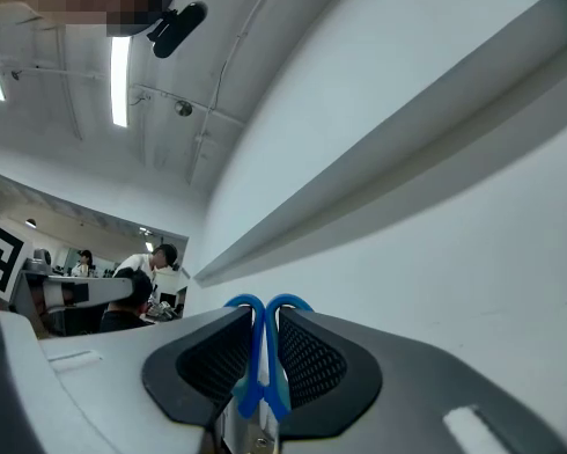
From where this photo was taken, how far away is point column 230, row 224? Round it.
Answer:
45 inches
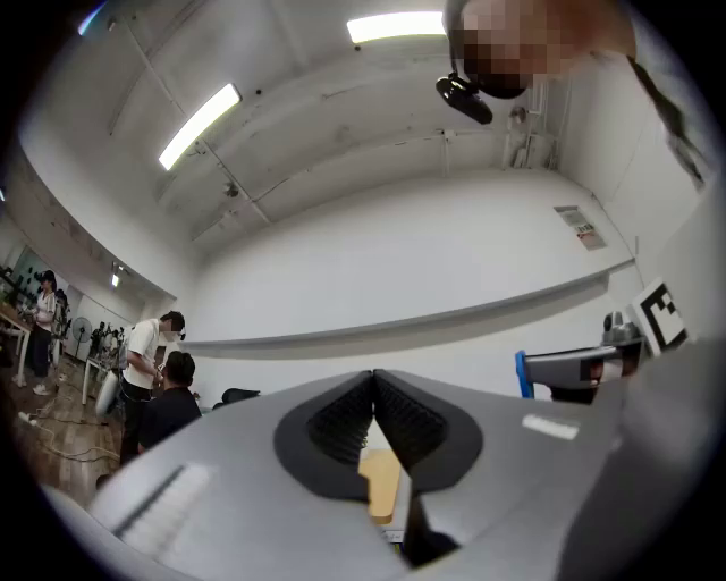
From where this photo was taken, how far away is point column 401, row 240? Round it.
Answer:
49 inches
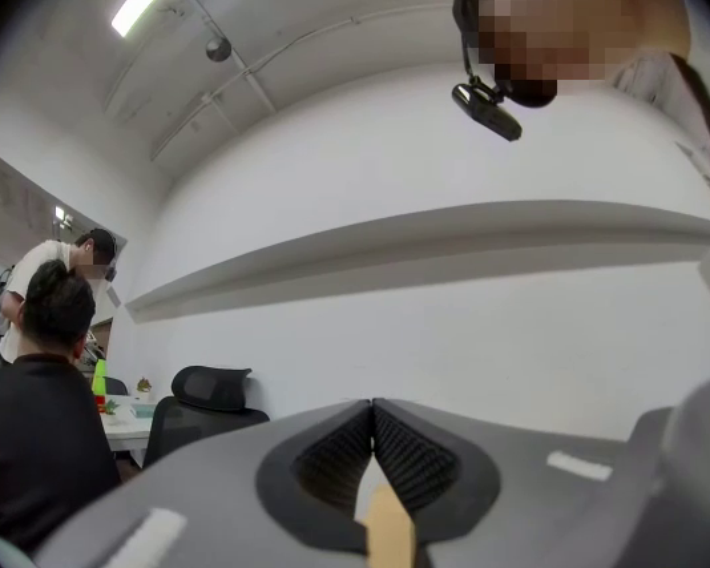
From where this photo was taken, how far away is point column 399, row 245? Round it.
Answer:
26 inches
